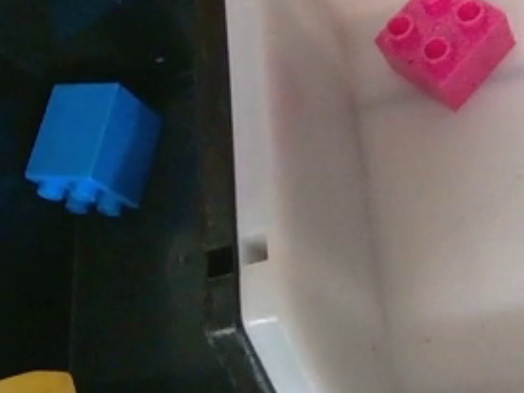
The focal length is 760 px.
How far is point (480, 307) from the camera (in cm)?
22.6
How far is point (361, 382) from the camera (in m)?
0.200
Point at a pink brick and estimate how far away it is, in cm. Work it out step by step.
Position in the image: (444, 43)
Edge pixels: (405, 4), (489, 75)
Size in pixels = √((489 − 405)² + (75 − 4)²) = 110 px
True size ≈ 3.7 cm
Depth = focal length × true size / size in pixels = 760 × 3.7 / 110 = 25.6 cm
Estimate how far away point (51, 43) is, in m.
0.283
